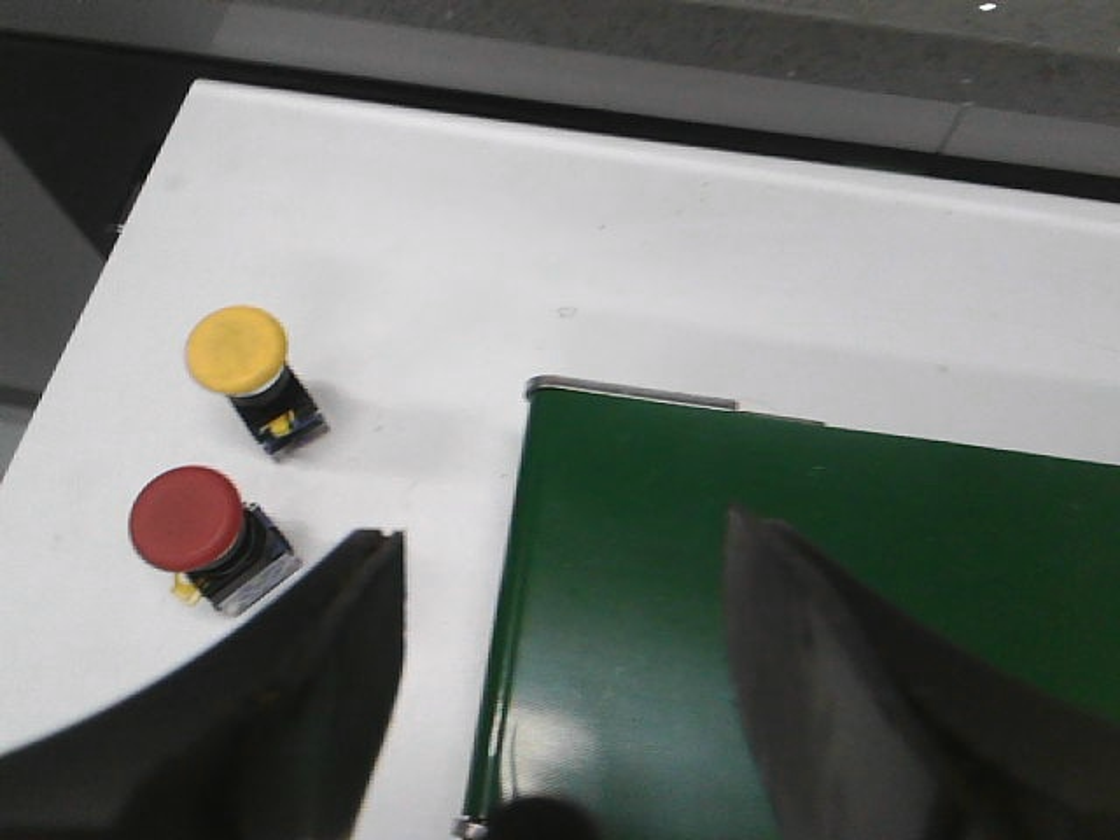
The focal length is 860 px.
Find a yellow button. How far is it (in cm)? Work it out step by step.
Pixel: (238, 345)
Edges: (188, 350), (286, 350)
Size in pixels = 286 - 188 = 98 px
Physical size ~ 3.6 cm
Distance = focal length * physical size / size in pixels = 860 * 3.6 / 98 = 31.6 cm
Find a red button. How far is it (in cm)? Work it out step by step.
Pixel: (184, 524)
Edges: (130, 518), (242, 518)
Size in pixels = 242 - 130 = 112 px
Physical size ~ 3.7 cm
Distance = focal length * physical size / size in pixels = 860 * 3.7 / 112 = 28.4 cm
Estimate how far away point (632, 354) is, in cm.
41.1
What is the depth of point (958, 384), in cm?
40.6
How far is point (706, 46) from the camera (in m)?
0.411
